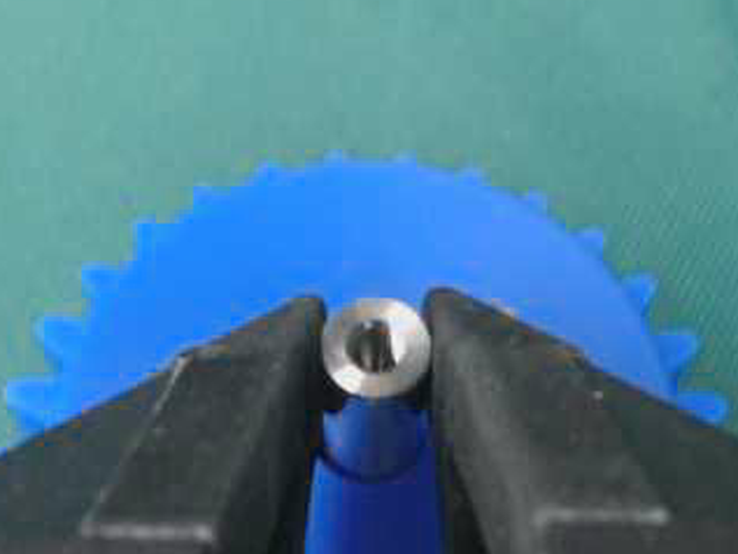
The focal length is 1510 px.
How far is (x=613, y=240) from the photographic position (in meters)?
0.230

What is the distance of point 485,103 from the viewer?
0.789 feet

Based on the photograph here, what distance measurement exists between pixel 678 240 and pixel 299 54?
68 mm

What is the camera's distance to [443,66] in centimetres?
24.4

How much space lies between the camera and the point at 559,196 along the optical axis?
0.768ft

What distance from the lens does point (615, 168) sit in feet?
0.777

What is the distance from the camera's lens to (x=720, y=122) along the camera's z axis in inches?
9.49

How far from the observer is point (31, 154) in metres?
0.239

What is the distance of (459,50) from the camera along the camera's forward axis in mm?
246

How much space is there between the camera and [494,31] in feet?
0.813

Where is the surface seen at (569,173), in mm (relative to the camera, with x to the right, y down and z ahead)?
(31, -16, 236)

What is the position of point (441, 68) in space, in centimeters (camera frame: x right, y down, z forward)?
(1.2, -3.4, 24.4)

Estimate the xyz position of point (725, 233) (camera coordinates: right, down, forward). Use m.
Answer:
(0.055, -0.007, 0.232)
